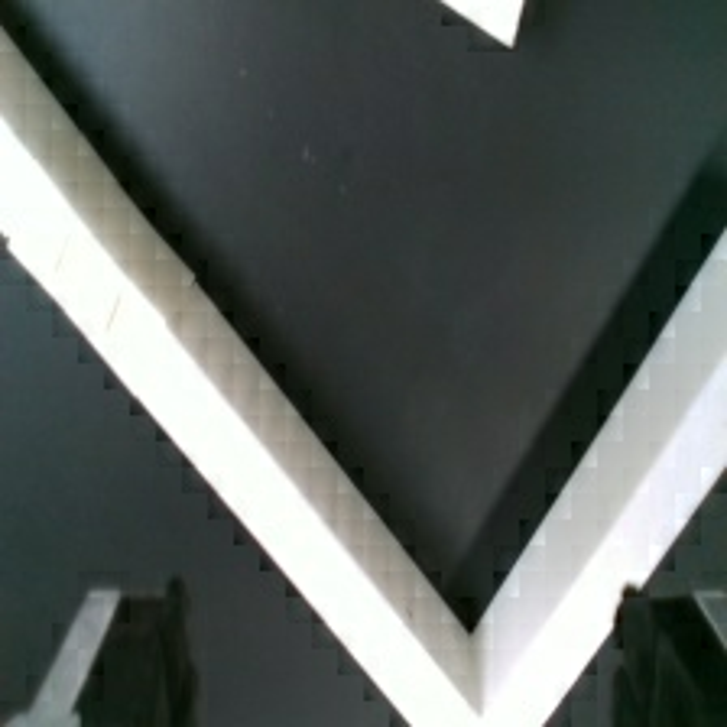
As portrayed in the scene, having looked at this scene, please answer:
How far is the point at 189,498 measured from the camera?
0.224 metres

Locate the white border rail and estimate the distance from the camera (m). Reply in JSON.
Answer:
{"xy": [293, 407], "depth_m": 0.211}

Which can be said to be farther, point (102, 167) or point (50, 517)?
point (50, 517)

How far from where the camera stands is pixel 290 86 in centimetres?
18.7

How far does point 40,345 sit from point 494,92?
0.188 m

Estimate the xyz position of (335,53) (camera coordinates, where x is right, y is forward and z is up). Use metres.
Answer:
(-0.012, 0.184, 0.061)

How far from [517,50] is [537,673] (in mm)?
135

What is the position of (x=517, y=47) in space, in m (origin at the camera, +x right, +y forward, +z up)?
(0.053, 0.182, 0.062)

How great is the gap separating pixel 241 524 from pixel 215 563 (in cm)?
1.7

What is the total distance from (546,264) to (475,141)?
0.039 meters

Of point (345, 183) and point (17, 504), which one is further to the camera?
point (17, 504)

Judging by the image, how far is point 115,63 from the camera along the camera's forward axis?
0.187 metres

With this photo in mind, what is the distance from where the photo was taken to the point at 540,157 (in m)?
0.189

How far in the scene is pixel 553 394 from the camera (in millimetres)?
209

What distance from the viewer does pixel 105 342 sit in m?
0.178

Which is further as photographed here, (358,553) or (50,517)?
(50,517)

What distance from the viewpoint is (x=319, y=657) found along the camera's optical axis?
240mm

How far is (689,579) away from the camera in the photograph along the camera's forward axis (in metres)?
0.225
